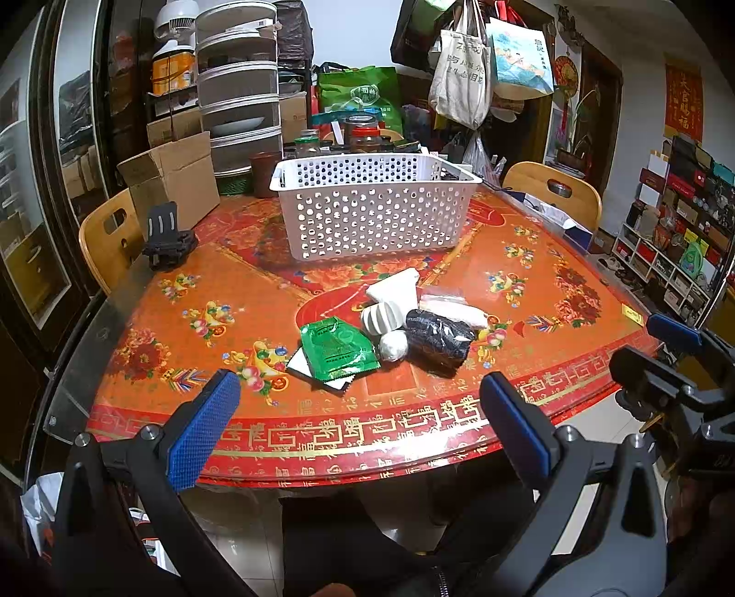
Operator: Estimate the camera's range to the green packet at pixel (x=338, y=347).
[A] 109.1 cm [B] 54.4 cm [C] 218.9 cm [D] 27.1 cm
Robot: D
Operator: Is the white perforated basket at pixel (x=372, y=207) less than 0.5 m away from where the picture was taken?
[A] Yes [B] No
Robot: A
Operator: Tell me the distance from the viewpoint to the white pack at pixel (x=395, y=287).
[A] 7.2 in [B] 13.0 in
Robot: B
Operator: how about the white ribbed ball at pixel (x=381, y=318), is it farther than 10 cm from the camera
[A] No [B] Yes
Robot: B
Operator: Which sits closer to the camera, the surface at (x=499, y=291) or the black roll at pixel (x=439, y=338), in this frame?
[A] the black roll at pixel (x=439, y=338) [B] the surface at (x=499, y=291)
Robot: A
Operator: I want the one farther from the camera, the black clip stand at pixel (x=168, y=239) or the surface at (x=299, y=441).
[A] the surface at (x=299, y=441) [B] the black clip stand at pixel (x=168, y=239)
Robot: B
